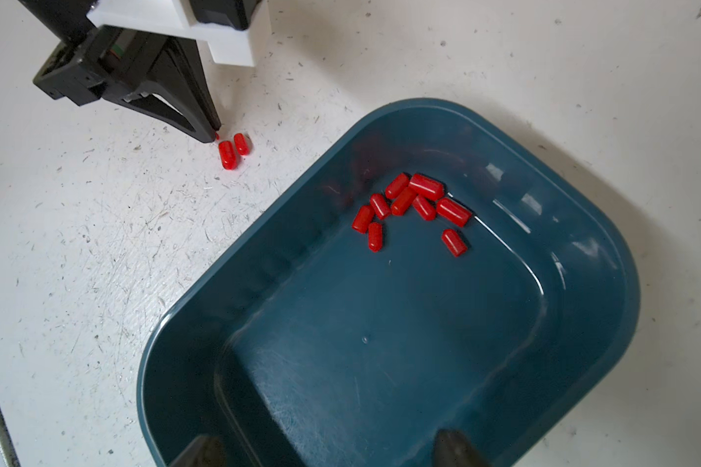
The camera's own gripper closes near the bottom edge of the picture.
To face the storage box at (630, 295) head-on, the hand should translate 14 centimeters right and 1 centimeter up.
To be level with the storage box at (630, 295), the gripper must still advance 7 centimeters.
